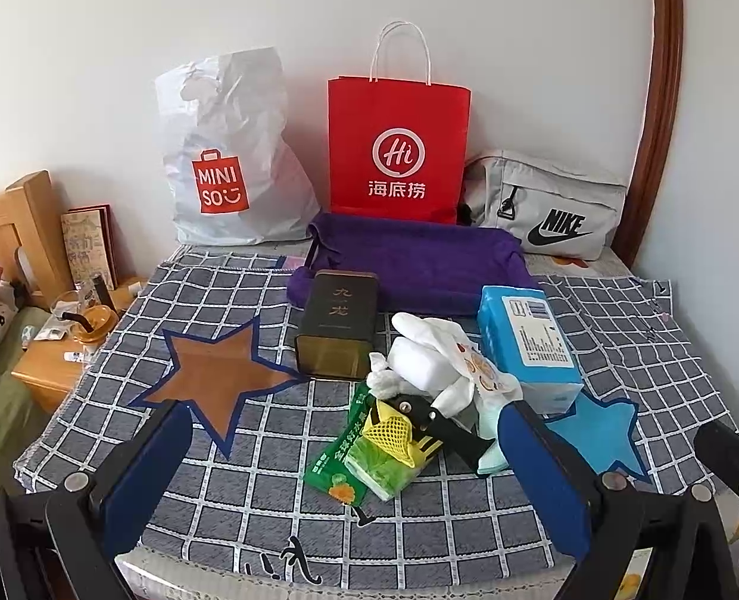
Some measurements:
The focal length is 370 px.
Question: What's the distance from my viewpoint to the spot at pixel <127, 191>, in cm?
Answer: 68.9 cm

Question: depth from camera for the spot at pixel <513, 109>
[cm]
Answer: 62.5 cm

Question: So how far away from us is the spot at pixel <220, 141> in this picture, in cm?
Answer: 45.9 cm

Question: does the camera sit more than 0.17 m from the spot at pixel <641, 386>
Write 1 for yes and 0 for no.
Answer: 1

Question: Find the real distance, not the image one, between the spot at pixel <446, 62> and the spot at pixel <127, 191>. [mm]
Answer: 743 mm

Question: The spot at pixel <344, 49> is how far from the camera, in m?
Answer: 0.554 m

